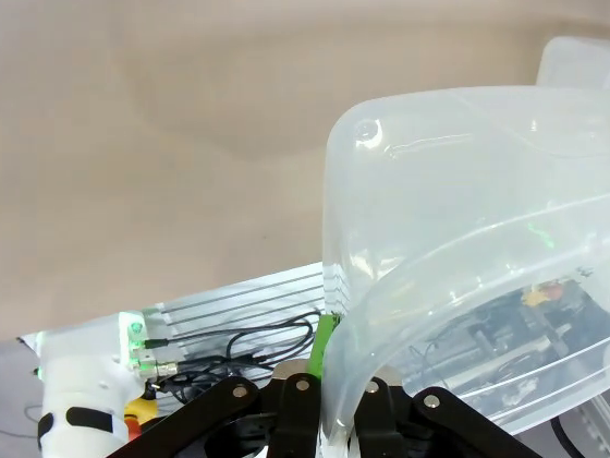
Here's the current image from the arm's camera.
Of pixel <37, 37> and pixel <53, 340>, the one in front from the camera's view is pixel <37, 37>.
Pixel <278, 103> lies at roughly 26.3 centimetres from the camera.
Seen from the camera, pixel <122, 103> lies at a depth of 22.9 centimetres.
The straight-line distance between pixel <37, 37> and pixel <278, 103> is 16.9 centimetres.
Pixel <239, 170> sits 28.6 centimetres from the camera.
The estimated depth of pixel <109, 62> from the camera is 21.0 centimetres.
